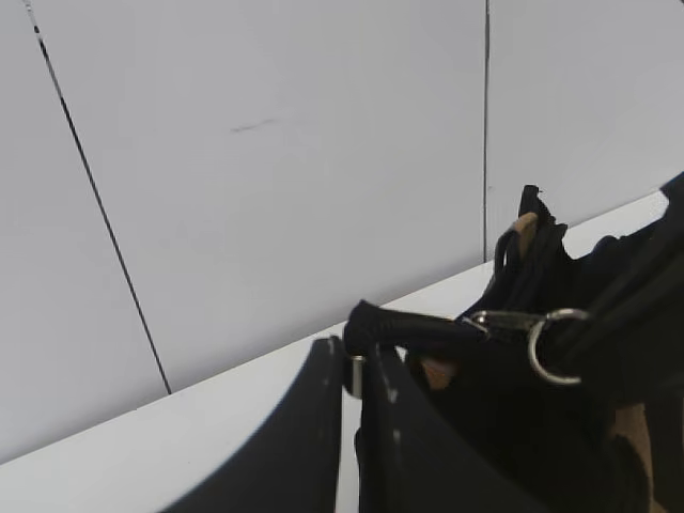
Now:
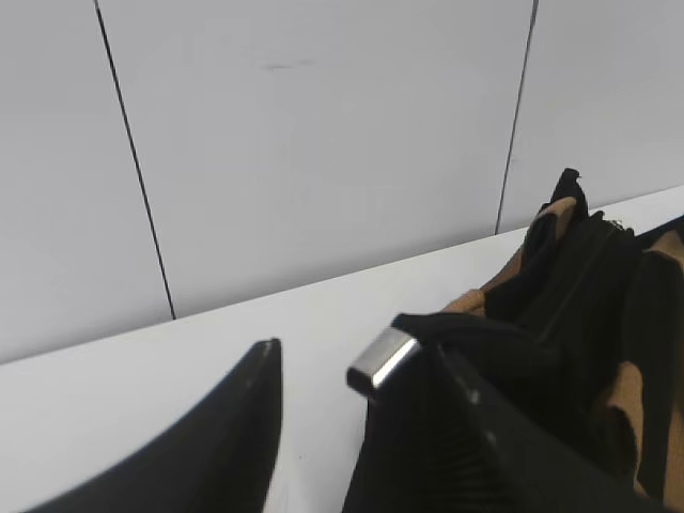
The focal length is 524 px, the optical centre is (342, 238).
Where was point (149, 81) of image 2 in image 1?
[115, 163]
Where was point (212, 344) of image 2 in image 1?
[210, 416]
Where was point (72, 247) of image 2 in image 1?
[57, 336]
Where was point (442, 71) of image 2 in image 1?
[404, 112]
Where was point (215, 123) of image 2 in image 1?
[186, 193]
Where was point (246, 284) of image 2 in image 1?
[239, 348]
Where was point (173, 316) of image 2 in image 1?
[169, 391]
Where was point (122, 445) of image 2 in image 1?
out of view
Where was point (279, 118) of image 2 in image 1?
[249, 179]
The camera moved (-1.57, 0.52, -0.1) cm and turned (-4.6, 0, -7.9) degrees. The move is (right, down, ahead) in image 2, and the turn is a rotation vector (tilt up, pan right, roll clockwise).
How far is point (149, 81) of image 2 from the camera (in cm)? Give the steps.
Match in image 1: (115, 163)
Lens distortion: small
Without the rotation = (115, 163) rotated by (4.6, 0, 7.9) degrees = (127, 88)
Shift in x = 127 − 149 = -22 px
Pixels from centre = 127 − 342 = -215 px
Depth = (focal length × move right − pixels from centre × move ahead) ÷ shift = (524 × (-1.57) − (-215) × (-0.1)) ÷ (-22) = (-822.68 − 21.5) ÷ (-22) = -844.18 ÷ (-22) = 38.4 cm
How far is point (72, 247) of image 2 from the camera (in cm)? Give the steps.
Match in image 1: (57, 336)
Lens distortion: small
Without the rotation = (57, 336) rotated by (4.6, 0, 7.9) degrees = (52, 254)
Shift in x = 52 − 72 = -20 px
Pixels from centre = 52 − 342 = -290 px
Depth = (focal length × move right − pixels from centre × move ahead) ÷ shift = (524 × (-1.57) − (-290) × (-0.1)) ÷ (-20) = (-822.68 − 29) ÷ (-20) = -851.68 ÷ (-20) = 42.6 cm
